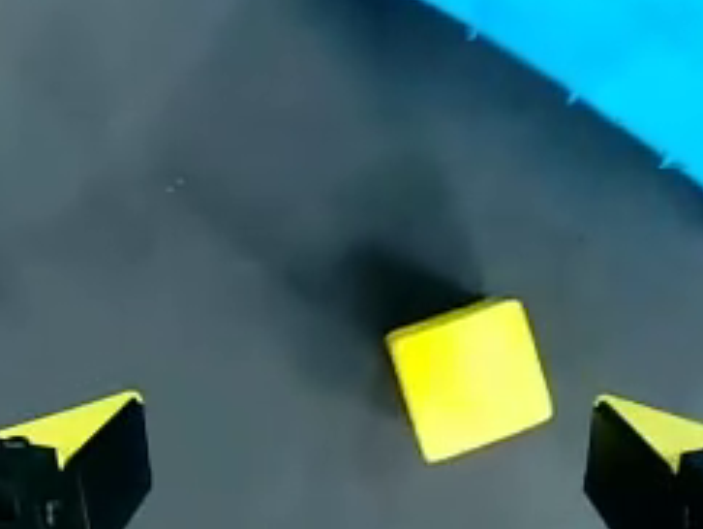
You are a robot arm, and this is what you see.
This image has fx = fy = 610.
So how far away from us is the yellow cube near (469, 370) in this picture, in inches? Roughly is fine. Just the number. 5
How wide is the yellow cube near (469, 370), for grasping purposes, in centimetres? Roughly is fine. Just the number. 3
